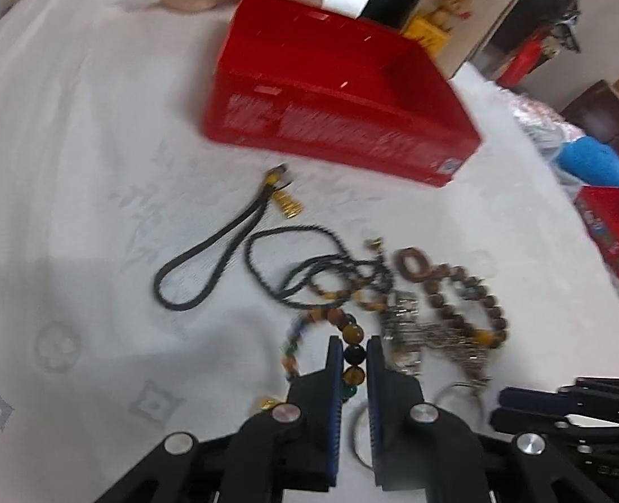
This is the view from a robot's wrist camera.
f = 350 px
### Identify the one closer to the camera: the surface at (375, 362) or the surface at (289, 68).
The nearer to the camera, of the surface at (375, 362) and the surface at (289, 68), is the surface at (375, 362).

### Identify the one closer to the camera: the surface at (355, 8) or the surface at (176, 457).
The nearer to the camera, of the surface at (355, 8) and the surface at (176, 457), is the surface at (176, 457).

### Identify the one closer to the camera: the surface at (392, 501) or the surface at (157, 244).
The nearer to the camera, of the surface at (392, 501) and the surface at (157, 244), is the surface at (392, 501).

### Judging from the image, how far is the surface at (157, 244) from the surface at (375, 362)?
Taking depth into account, the surface at (157, 244) and the surface at (375, 362) are 162 mm apart.

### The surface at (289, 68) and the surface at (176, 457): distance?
The actual distance between the surface at (289, 68) and the surface at (176, 457) is close to 399 mm.

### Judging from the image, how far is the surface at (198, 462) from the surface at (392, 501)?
The Euclidean distance from the surface at (198, 462) to the surface at (392, 501) measures 155 mm.

